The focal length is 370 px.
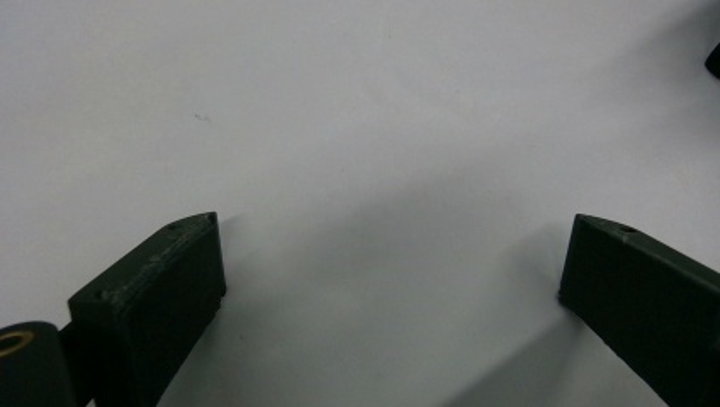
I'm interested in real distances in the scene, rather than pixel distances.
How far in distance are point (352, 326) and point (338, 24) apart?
11.7 cm

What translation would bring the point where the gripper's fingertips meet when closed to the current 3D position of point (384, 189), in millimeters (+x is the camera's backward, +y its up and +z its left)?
(-2, 11, 3)

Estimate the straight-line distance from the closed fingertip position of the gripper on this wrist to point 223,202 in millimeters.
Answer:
53

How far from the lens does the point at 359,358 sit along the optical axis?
0.307 ft

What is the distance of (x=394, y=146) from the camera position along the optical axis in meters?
0.121

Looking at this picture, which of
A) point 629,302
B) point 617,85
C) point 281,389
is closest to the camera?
point 629,302

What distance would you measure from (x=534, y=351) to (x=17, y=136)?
0.177m

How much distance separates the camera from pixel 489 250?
105 millimetres

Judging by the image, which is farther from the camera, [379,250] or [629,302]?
[379,250]

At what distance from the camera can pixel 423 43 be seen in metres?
0.143

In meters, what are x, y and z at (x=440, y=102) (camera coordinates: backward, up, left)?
(-0.129, 0.035, -0.029)

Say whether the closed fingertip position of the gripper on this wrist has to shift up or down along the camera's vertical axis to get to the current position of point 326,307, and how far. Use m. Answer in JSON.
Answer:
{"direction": "down", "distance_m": 0.022}

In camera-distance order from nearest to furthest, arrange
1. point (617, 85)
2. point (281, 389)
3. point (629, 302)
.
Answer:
point (629, 302)
point (281, 389)
point (617, 85)

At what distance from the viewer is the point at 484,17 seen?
0.488 feet

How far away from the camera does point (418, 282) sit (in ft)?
0.333

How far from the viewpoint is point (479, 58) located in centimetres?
13.9

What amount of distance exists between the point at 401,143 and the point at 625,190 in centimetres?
7.1

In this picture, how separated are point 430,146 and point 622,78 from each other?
7.9 centimetres

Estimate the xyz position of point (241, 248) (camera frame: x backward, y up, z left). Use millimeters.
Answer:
(-107, -13, 34)

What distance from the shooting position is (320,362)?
93 mm

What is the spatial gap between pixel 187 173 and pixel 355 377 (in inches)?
3.17

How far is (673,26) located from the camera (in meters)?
0.145

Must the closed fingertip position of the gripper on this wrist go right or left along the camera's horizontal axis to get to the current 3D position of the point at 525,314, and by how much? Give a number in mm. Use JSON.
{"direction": "right", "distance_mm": 34}

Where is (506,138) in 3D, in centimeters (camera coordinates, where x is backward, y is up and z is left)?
(-12.2, 2.2, -5.0)

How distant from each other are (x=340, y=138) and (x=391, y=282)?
5.1 centimetres

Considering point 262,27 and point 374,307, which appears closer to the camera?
point 374,307
